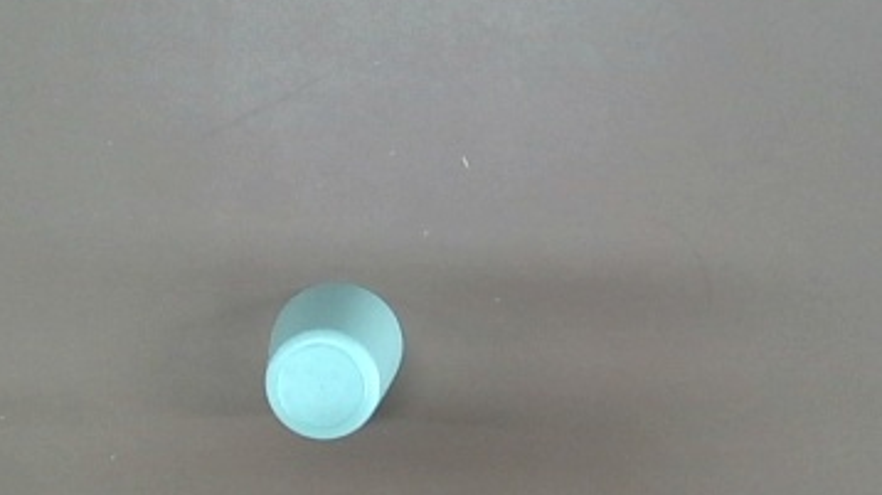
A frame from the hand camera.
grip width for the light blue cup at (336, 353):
0.06 m
